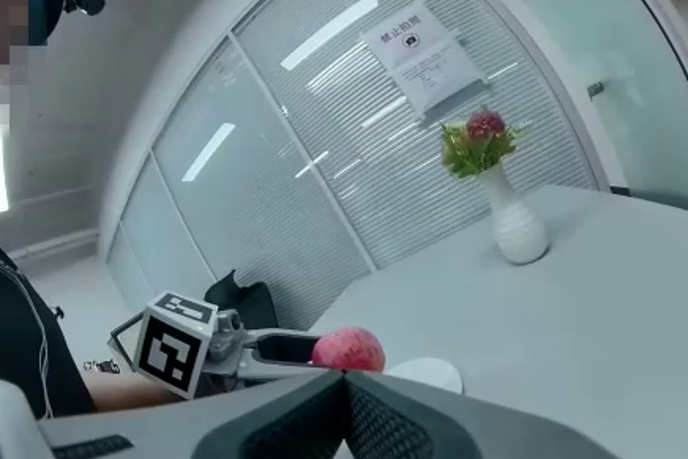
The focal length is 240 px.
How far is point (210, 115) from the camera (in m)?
1.233
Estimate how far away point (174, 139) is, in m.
1.380
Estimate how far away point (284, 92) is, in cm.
105.4
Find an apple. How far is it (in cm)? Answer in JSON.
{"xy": [346, 349], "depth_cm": 22.3}
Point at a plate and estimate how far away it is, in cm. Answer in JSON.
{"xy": [434, 373], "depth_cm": 30.4}
